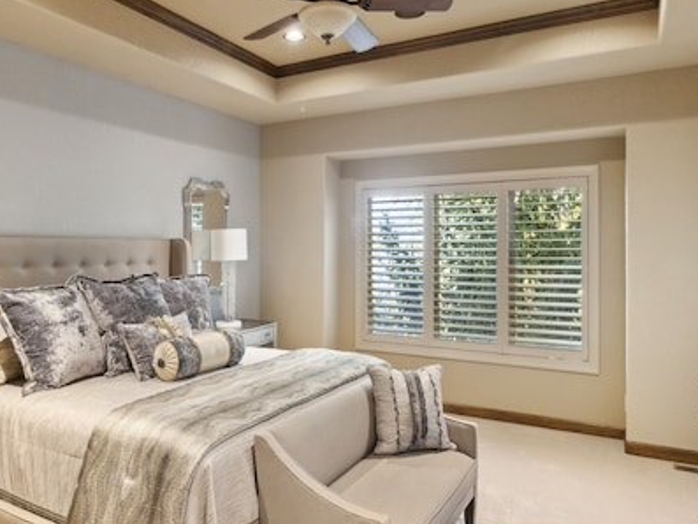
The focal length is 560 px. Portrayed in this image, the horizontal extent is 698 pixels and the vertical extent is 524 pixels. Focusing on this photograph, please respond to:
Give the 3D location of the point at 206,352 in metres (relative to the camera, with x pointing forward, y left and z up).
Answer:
(2.91, 0.76, -0.47)

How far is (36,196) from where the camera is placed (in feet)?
11.0

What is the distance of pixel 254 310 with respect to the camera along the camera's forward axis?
549 cm

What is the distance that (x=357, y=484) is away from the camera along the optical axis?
2.40 meters

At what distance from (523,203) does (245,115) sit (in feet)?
8.39

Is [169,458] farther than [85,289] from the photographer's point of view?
No

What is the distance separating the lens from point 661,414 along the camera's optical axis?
405 centimetres

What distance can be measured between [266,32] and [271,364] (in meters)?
1.76

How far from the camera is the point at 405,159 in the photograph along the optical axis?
528cm

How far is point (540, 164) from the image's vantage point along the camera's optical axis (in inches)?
187

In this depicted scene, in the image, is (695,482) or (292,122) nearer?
(695,482)

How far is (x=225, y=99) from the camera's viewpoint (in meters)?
4.51

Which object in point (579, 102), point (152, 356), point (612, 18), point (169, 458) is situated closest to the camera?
point (169, 458)

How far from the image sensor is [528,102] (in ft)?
14.4

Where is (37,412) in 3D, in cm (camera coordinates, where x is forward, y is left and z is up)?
(230, 132, -63)

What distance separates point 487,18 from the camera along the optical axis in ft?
12.3

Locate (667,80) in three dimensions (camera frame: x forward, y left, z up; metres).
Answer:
(3.97, -2.15, 1.24)

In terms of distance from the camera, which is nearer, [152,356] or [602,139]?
[152,356]

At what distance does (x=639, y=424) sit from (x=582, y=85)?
2.46 metres

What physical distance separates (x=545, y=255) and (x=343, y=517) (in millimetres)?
3430

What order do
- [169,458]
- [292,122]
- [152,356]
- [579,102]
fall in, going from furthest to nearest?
[292,122], [579,102], [152,356], [169,458]

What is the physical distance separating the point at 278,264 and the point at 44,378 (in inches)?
120

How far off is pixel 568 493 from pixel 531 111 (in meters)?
2.71
